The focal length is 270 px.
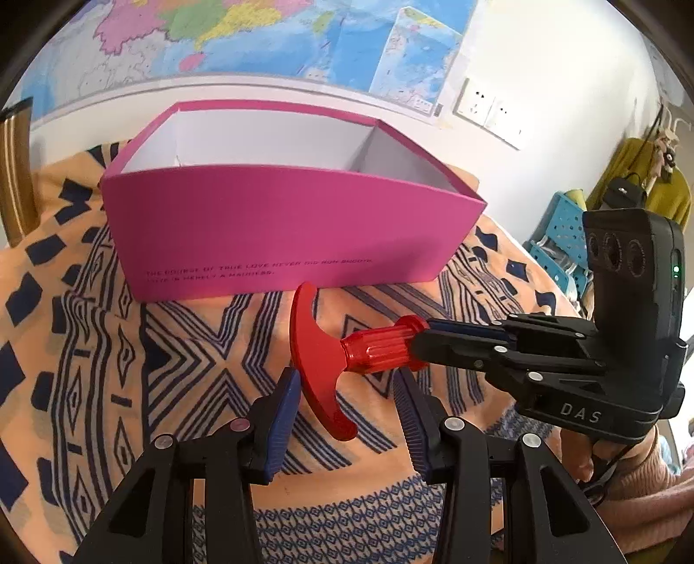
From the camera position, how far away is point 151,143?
16.1cm

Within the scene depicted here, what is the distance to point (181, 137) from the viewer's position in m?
0.256

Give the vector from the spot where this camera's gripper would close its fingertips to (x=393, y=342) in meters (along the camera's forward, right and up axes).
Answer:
(0.007, 0.024, 0.014)

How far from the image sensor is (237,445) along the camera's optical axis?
61 mm

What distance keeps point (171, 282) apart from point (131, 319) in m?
0.044

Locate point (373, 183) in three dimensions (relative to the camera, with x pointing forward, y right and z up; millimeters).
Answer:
(160, 17, 77)

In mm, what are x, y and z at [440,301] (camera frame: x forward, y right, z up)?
(259, 93, 0)

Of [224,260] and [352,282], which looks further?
[352,282]

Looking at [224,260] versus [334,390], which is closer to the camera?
[334,390]

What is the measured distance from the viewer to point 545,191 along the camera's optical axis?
0.635 m

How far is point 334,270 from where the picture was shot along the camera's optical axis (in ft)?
0.705

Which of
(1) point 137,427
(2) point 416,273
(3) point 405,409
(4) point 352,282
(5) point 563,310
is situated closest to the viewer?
(3) point 405,409

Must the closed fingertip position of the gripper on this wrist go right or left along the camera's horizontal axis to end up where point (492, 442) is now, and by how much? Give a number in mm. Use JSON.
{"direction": "right", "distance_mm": 42}

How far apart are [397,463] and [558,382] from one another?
0.105m

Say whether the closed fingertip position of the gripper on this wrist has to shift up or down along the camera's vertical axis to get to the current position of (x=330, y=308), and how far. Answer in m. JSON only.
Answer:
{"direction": "up", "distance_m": 0.030}

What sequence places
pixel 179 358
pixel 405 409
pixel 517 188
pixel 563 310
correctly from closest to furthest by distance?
pixel 405 409 < pixel 179 358 < pixel 563 310 < pixel 517 188

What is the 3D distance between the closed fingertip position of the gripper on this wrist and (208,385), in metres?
0.088

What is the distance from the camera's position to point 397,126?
39.6 cm

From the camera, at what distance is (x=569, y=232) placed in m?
0.646

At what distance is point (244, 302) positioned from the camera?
0.194 m

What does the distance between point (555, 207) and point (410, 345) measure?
39.06 inches

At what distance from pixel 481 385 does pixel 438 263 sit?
0.414 ft

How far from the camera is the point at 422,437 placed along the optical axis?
65 millimetres

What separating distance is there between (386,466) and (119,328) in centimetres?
20.5

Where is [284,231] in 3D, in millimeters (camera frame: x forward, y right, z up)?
(169, -42, 47)

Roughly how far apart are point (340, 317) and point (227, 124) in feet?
0.988

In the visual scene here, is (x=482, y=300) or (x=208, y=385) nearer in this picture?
(x=208, y=385)
